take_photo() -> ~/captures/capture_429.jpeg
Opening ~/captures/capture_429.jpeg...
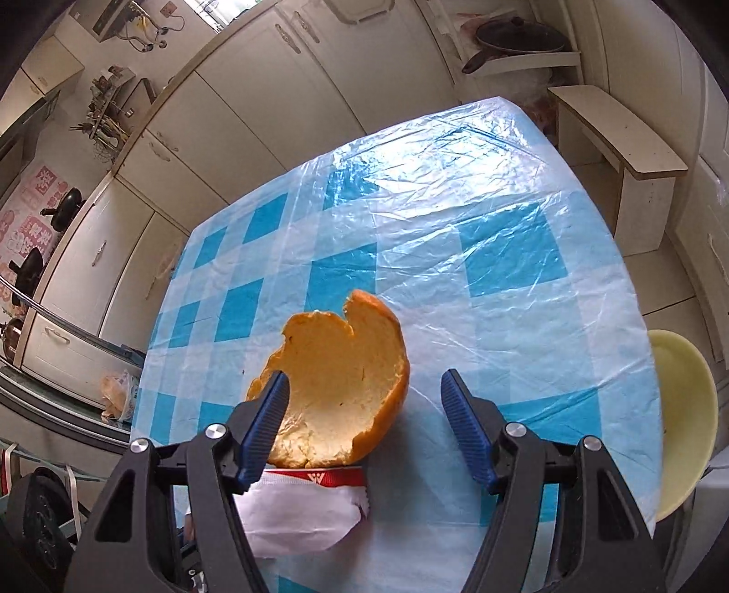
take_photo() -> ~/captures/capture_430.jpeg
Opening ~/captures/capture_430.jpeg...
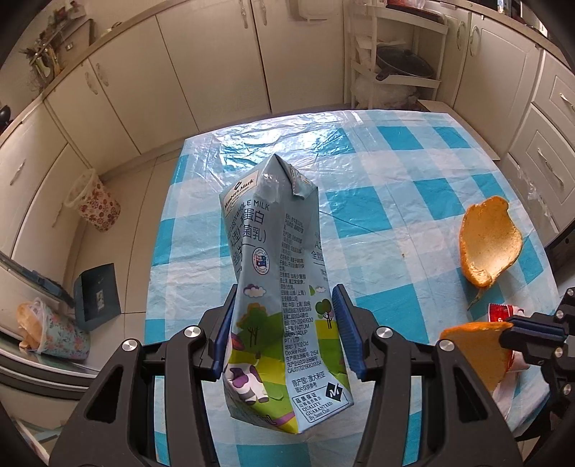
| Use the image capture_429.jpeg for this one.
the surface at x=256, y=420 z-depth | 83 mm |
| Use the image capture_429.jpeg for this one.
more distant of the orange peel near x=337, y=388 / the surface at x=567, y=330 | the orange peel near x=337, y=388 |
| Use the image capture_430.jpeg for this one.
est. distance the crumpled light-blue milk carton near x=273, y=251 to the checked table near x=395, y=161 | 224 mm |
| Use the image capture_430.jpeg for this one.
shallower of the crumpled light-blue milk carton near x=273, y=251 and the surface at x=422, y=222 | the crumpled light-blue milk carton near x=273, y=251 |
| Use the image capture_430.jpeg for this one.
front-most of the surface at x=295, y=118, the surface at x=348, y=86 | the surface at x=295, y=118 |
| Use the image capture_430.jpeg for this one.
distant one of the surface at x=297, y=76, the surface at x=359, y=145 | the surface at x=297, y=76 |
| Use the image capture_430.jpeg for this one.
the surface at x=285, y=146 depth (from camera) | 267 mm |
